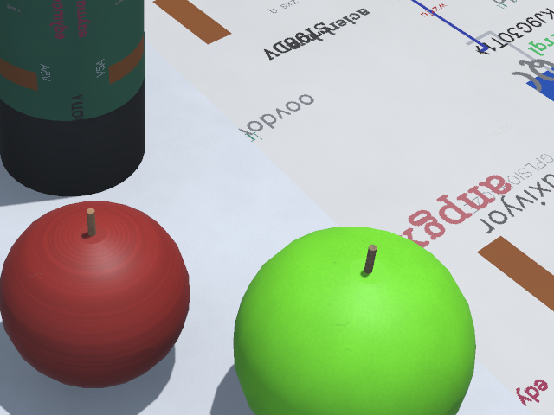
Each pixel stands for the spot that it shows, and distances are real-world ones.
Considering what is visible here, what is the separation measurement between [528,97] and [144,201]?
18.9 cm

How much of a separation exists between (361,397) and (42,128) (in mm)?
174

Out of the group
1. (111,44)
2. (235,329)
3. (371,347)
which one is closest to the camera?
(371,347)

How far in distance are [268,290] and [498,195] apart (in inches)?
6.38

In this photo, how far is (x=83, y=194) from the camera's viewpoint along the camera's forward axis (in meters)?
0.46

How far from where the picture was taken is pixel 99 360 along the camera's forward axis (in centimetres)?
35.7

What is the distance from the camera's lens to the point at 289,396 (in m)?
0.34

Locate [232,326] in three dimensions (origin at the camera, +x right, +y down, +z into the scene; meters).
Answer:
(-0.016, 0.043, 0.414)

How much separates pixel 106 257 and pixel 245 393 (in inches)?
2.41

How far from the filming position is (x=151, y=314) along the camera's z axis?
1.180ft

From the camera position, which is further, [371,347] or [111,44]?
[111,44]

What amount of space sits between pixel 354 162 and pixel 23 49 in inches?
5.92

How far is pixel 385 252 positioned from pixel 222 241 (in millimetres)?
110

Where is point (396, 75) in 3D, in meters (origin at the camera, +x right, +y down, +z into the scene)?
(0.055, -0.061, 0.528)

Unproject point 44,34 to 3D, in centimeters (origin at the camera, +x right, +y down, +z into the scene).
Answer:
(-8.2, -6.1, 39.8)

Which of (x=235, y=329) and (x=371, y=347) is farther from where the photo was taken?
(x=235, y=329)

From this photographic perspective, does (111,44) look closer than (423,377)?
No

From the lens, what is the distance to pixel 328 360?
1.081 ft

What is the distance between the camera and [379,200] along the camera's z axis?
0.47 metres

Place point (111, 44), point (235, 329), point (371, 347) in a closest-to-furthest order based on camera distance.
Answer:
1. point (371, 347)
2. point (235, 329)
3. point (111, 44)

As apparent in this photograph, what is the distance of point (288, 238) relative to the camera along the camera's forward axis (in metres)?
0.45

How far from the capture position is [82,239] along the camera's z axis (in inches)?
14.15

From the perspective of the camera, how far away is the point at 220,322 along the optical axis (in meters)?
0.41
